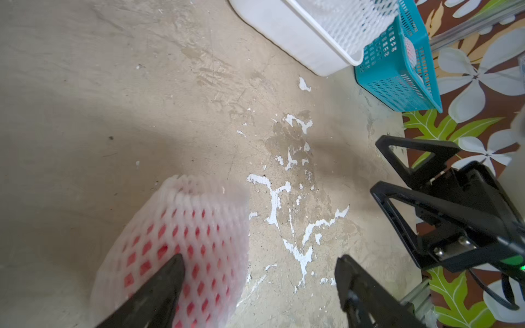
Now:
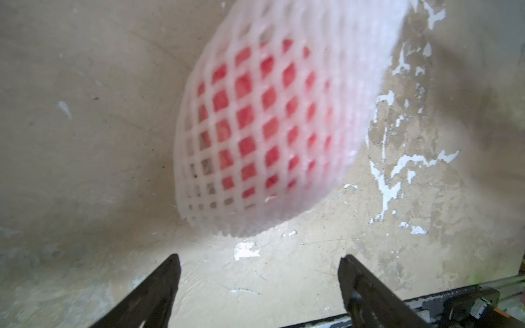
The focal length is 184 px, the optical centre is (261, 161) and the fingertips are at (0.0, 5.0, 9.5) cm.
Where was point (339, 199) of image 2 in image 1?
[263, 281]
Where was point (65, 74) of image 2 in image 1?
out of view
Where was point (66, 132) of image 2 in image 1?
out of view
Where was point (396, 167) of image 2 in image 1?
[305, 236]
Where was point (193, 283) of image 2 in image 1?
out of view
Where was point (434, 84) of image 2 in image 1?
[317, 167]
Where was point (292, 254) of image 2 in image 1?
out of view
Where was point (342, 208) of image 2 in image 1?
[267, 289]
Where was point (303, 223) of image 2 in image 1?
[233, 319]
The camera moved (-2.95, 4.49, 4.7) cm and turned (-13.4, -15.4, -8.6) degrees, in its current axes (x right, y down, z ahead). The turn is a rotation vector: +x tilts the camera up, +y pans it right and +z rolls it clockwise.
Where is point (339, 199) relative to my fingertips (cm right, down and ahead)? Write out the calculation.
Match in image 1: (263, 281)
Lens distortion: small
Corrected for the turn = (263, 281) rotated by (13.4, 15.4, 8.6) degrees = (297, 232)
Disparity in x = 297 - 339 = -42 px
Pixels from centre = 297 - 261 = 36 px
Depth = (focal length * move right - pixels from centre * move ahead) / disparity = (184 * (-2.95) - 36 * 4.7) / (-42) = (-542.8 - 169.2) / (-42) = -712 / (-42) = 17.0 cm
Right of the camera ≈ 7.2 cm
Down from the camera ≈ 3.2 cm
From the fingertips = (right, down, depth) - fingertips = (7.2, 3.2, 17.0) - (0.0, 5.0, 9.5) = (7.2, -1.8, 7.5) cm
If I closed now, would that point be between the fingertips? no
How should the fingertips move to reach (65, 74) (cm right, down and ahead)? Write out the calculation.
Match in image 1: out of view, so can't triangulate
Depth by eye ≈ 9.1 cm
Right of the camera ≈ -9.7 cm
Down from the camera ≈ -4.1 cm
From the fingertips = (right, down, depth) - fingertips = (-9.7, -4.1, 9.1) - (0.0, 5.0, 9.5) = (-9.7, -9.1, -0.4) cm
If I closed now, would that point be between the fingertips? no
